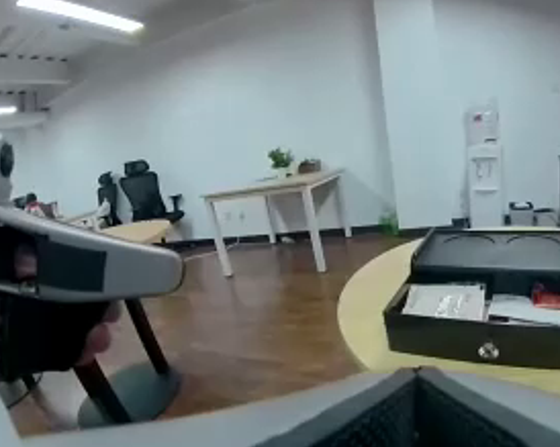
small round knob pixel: (491, 350)
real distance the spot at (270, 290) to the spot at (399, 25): 2.54 m.
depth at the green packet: Not found.
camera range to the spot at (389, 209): 3.06 m.
